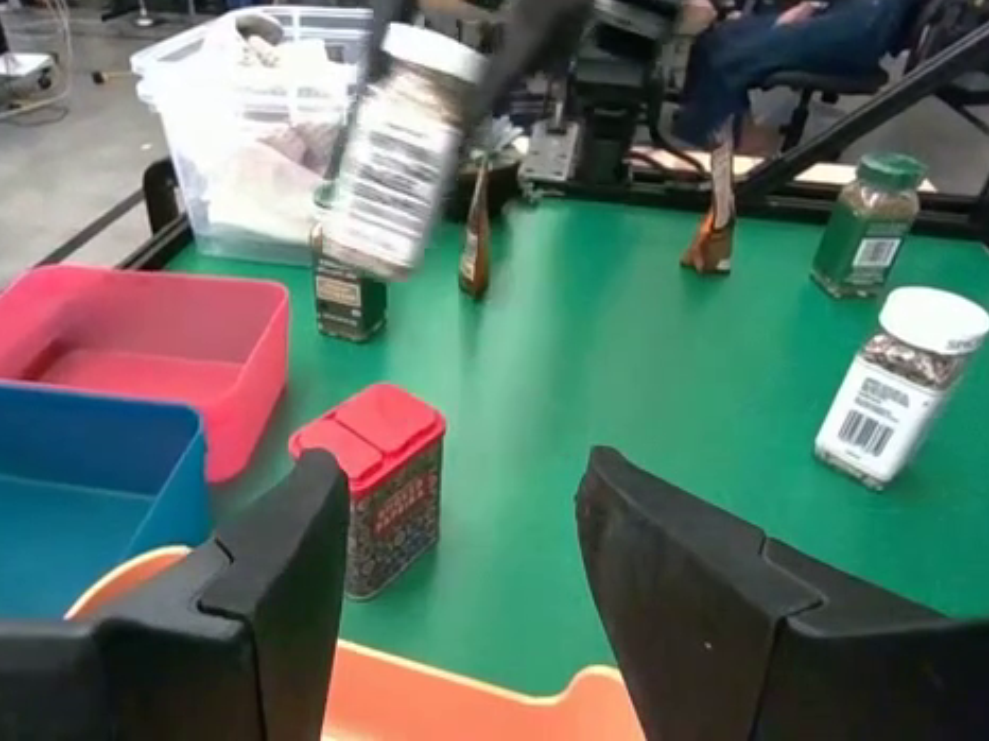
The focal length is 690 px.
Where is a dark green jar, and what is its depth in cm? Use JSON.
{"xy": [873, 217], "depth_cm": 53.9}
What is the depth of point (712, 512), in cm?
8.0
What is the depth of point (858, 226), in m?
0.549
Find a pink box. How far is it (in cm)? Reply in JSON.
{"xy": [124, 334], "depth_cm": 52.1}
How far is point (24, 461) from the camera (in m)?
0.414
